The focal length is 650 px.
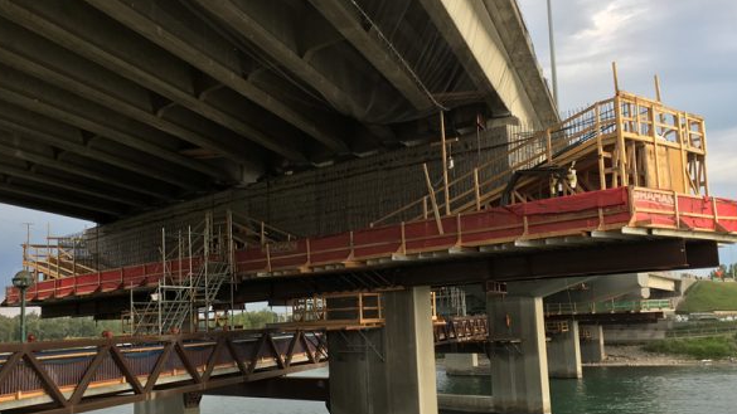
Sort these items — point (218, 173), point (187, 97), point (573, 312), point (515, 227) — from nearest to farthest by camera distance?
point (515, 227) < point (187, 97) < point (218, 173) < point (573, 312)

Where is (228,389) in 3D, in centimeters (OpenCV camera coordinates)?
(-679, 890, 3200)

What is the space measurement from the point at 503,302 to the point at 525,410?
708 cm

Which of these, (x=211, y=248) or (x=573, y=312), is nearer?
(x=211, y=248)

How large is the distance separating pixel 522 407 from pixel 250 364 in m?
22.9

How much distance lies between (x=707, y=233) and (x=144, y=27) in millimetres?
16636

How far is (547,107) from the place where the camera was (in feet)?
101

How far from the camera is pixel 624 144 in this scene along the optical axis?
18.7m

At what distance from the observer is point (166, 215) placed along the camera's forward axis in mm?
39683

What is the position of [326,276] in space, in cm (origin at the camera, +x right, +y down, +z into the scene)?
(-170, 287, 2689)

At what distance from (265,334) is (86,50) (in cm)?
1220

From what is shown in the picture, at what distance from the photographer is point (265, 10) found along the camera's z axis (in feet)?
61.8

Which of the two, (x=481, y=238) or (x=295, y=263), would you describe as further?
(x=295, y=263)

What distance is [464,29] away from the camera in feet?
65.8

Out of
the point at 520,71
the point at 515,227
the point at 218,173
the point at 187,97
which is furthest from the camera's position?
the point at 218,173

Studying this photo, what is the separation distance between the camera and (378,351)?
2441 centimetres

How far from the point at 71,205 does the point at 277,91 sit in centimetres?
2459

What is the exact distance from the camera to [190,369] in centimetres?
2161

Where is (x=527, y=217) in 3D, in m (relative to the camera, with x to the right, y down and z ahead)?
(4.72, 0.30, 18.92)

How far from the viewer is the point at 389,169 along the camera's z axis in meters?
28.2

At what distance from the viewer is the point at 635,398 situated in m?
46.3

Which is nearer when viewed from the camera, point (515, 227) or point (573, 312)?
point (515, 227)

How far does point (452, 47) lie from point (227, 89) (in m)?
9.34
